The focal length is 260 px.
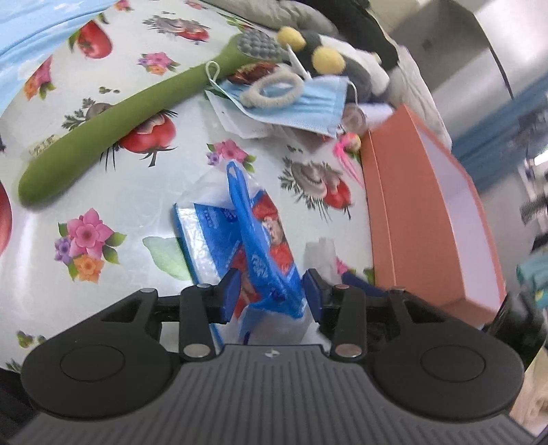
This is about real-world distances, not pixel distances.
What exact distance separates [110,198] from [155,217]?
0.145 ft

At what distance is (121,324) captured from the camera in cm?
6.3

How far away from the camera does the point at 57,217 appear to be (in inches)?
5.90

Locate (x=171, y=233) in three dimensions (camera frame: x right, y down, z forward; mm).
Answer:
(-85, 16, 201)

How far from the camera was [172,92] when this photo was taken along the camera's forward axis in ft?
0.805

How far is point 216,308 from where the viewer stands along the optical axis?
0.093 m

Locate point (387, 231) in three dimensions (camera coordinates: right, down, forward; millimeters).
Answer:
(153, 23, 320)

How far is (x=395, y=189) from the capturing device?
33.8 cm

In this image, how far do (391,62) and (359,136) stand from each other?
0.356 meters

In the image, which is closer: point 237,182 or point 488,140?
point 237,182

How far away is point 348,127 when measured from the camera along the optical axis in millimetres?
436

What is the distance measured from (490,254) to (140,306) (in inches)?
23.39

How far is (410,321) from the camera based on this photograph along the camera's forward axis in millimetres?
68

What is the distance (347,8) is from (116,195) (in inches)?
26.45

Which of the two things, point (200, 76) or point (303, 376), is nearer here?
point (303, 376)

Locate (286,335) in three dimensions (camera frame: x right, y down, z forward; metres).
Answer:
(0.011, 0.107, 0.209)

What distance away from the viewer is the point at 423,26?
1.418 meters

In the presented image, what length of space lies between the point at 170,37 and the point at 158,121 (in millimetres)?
201

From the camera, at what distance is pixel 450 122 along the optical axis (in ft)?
6.067

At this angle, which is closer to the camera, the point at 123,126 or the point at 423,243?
the point at 123,126

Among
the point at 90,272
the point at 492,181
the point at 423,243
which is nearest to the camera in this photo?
the point at 90,272

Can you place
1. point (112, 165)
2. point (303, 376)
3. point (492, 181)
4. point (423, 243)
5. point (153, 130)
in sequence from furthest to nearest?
point (492, 181) → point (423, 243) → point (153, 130) → point (112, 165) → point (303, 376)

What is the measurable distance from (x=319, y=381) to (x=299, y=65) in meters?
0.378
